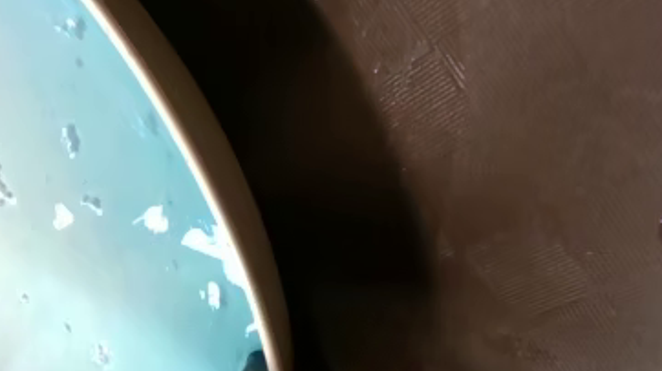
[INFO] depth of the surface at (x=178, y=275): 3.7 inches
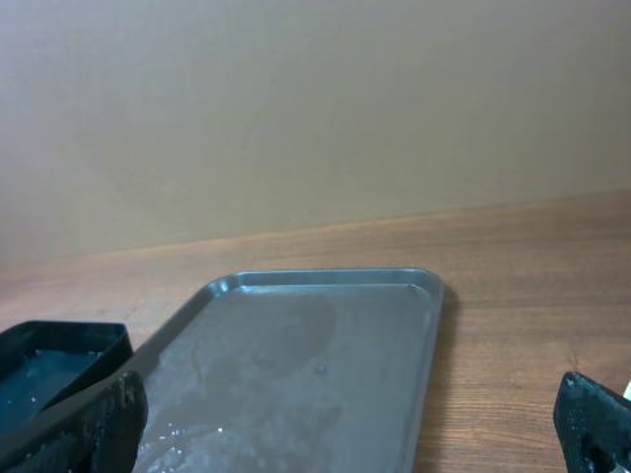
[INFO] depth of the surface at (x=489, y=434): 10.8 inches
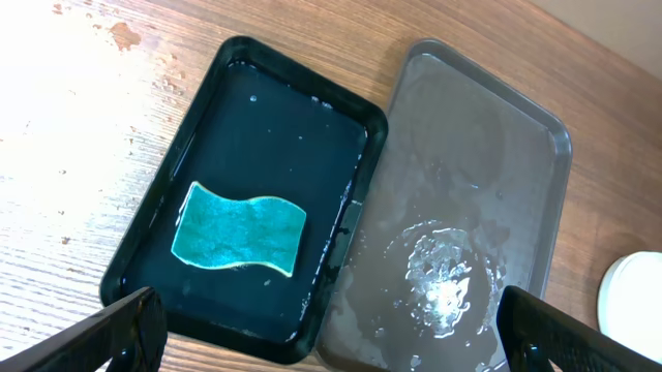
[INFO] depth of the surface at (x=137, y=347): 3.3 inches
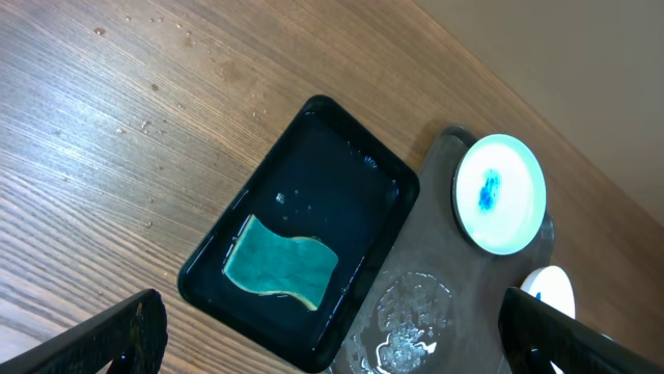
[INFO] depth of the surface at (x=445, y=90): 21.3 inches
